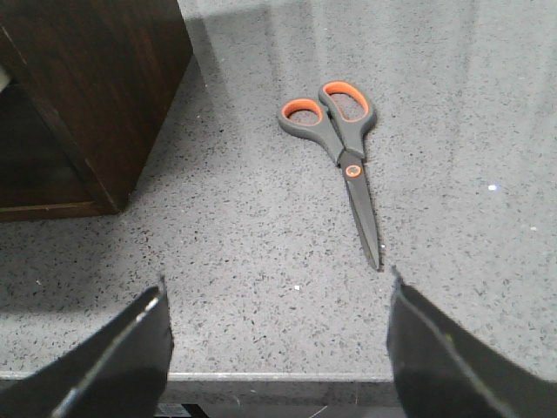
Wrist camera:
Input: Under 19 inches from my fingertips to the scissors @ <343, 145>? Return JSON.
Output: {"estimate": true}
